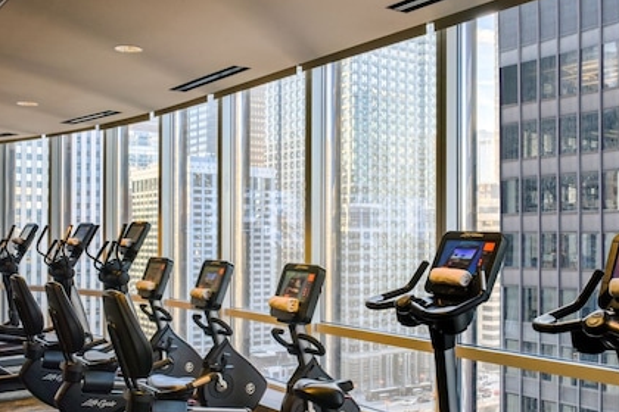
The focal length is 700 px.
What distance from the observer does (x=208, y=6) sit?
4.14 meters

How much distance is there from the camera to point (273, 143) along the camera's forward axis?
6.42 meters

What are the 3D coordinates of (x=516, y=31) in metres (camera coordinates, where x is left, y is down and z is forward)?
(-1.24, -1.05, 4.26)

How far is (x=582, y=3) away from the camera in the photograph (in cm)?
391

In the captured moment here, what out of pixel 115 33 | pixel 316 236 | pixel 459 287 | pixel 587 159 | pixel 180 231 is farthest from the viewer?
pixel 180 231

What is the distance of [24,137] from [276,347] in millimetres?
5348

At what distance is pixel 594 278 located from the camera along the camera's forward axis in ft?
8.97

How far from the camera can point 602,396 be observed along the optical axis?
12.0 feet

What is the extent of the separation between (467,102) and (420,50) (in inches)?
23.1

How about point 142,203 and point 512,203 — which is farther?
point 142,203

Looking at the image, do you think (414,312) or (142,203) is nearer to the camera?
(414,312)

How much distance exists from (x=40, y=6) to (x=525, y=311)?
3334 millimetres

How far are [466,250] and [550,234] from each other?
91 cm

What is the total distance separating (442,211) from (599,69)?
1.23 meters

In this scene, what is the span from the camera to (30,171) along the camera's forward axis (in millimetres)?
9953

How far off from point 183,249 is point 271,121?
1965 mm

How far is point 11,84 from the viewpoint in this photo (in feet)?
20.4

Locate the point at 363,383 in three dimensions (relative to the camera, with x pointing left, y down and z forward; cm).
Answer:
(-41, 134, 527)

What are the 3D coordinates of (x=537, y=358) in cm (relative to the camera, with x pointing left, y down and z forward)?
(-121, 81, 373)

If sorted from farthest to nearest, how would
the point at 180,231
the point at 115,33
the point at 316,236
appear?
the point at 180,231
the point at 316,236
the point at 115,33

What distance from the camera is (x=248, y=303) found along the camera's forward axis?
6553mm

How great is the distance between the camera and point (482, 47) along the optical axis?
4.43m

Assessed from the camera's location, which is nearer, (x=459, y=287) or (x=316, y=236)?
(x=459, y=287)
